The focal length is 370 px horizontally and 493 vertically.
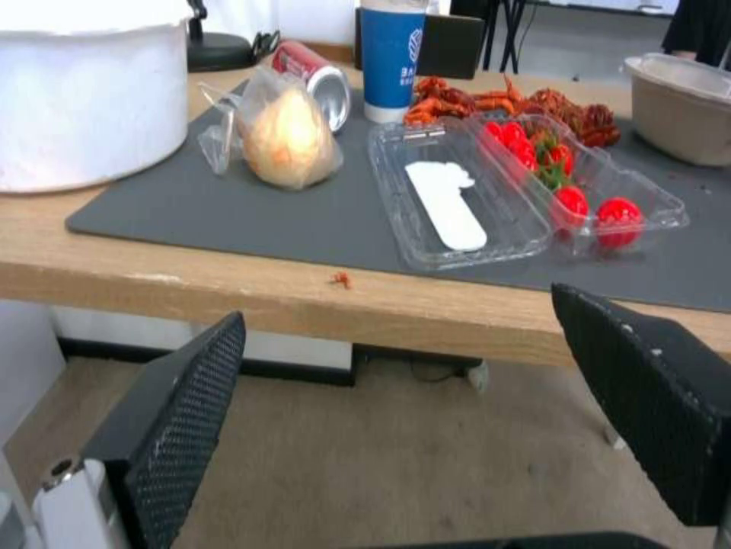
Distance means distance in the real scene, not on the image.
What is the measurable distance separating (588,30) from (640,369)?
10.835 ft

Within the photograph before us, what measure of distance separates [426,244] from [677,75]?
454mm

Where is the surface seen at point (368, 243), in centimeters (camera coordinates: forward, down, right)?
(26.6, -2.0, 0.4)

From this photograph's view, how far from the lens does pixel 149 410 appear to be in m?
0.08

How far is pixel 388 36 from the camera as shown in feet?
1.35

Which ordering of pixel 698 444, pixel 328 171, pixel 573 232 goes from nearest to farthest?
pixel 698 444 < pixel 573 232 < pixel 328 171

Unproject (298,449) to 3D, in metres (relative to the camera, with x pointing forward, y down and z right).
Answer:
(1.006, 0.339, -0.174)

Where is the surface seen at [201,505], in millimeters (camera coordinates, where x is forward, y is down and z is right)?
(890, 402, -388)

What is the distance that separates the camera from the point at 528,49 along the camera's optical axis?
8.987ft

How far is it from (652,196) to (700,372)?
26.9 cm

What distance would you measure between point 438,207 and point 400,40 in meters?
0.19

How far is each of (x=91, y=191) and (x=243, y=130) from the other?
0.404 ft

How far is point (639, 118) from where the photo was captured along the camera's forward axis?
1.567ft

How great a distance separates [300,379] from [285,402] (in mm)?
81

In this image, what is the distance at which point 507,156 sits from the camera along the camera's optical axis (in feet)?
1.04

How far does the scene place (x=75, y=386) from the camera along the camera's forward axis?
1108mm

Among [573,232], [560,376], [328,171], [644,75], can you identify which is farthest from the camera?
[560,376]

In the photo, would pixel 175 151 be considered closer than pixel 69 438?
Yes

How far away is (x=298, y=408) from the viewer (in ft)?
3.59

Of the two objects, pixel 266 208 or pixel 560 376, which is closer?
pixel 266 208

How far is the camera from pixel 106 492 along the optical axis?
66mm

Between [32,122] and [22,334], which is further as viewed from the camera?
[22,334]

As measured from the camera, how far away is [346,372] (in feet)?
3.77
